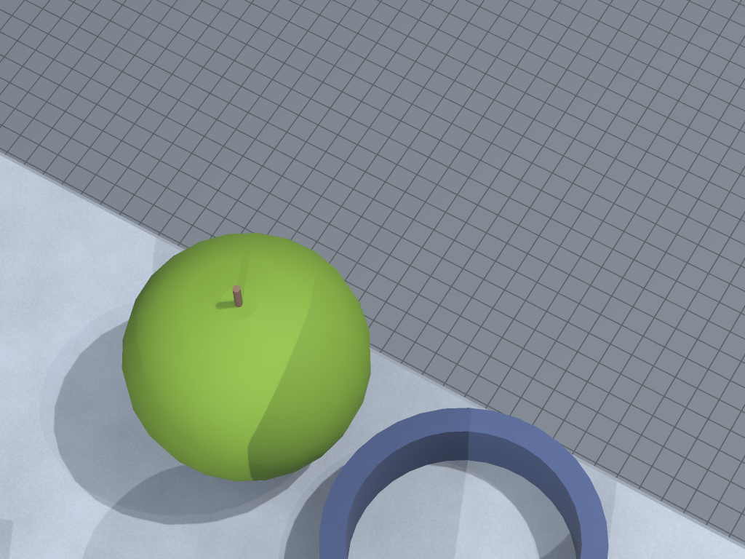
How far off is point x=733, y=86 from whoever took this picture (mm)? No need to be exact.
1540 millimeters
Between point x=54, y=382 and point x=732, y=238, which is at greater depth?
point x=732, y=238
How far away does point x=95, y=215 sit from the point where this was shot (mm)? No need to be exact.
783 millimeters
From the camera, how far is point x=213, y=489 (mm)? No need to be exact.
732 millimeters
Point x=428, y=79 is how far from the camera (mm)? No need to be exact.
1547 millimeters
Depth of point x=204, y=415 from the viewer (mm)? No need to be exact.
678 millimeters
